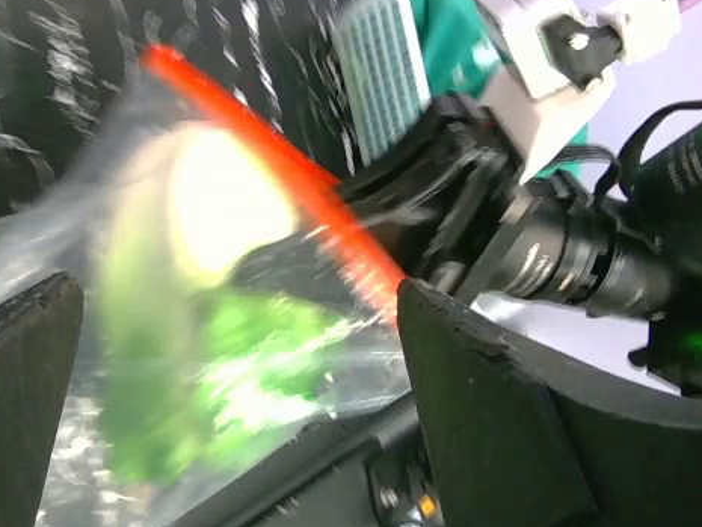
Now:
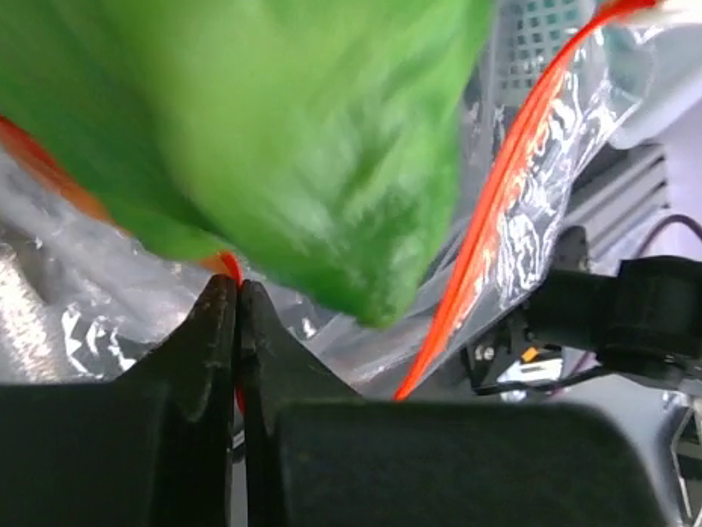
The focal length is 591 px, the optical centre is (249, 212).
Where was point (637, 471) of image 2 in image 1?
on the gripper
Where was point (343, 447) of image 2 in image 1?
on the gripper
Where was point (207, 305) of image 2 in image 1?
on the gripper
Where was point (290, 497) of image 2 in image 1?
on the gripper
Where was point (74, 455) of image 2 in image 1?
on the gripper
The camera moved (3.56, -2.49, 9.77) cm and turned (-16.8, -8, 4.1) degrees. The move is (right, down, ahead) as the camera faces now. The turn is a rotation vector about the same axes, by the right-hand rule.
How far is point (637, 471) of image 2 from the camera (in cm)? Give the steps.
In image 1: it moves with the camera, so can't triangulate
Depth ≈ 3.2 cm
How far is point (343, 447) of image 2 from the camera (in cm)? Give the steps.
In image 1: it moves with the camera, so can't triangulate
Depth ≈ 3.2 cm
